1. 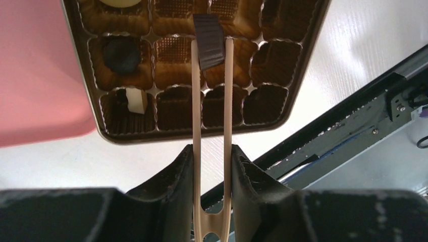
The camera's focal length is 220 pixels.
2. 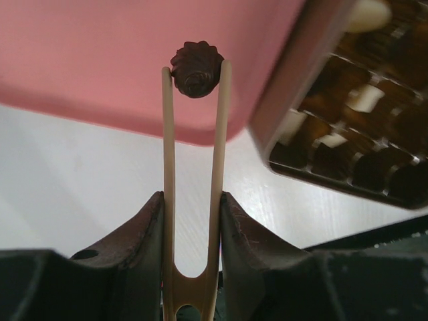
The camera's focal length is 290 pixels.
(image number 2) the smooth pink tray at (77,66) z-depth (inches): 8.3
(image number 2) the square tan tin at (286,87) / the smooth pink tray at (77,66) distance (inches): 6.1
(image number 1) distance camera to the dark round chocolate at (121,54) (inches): 6.9
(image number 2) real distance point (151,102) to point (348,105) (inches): 6.0
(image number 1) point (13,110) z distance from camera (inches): 8.0
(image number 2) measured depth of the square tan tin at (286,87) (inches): 8.0
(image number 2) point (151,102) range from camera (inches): 9.3
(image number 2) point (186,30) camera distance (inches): 8.2
